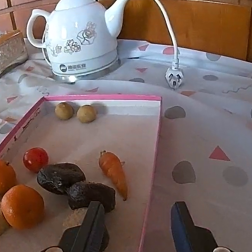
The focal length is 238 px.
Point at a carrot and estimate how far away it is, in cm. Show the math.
Pixel: (114, 173)
Endpoints: (100, 153), (127, 187)
Size in pixels = √((127 − 100)² + (187 − 153)²) = 43 px
True size ≈ 4.5 cm
Depth = focal length × true size / size in pixels = 238 × 4.5 / 43 = 24.9 cm
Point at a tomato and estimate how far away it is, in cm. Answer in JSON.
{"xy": [36, 160], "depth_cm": 24.7}
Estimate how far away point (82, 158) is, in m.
0.27
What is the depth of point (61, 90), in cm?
39.5
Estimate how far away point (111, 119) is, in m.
0.33
